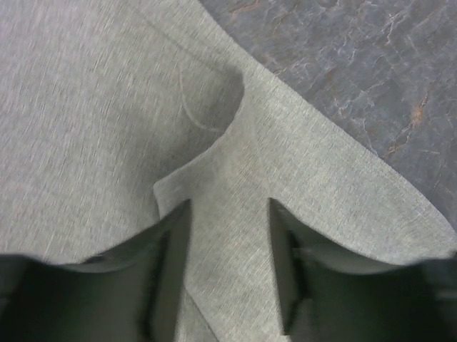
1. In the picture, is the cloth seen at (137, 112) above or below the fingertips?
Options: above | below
above
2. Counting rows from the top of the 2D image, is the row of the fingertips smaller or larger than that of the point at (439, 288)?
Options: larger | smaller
smaller
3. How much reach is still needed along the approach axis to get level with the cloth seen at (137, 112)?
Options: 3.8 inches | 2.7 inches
2.7 inches
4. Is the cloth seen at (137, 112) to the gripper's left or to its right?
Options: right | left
left
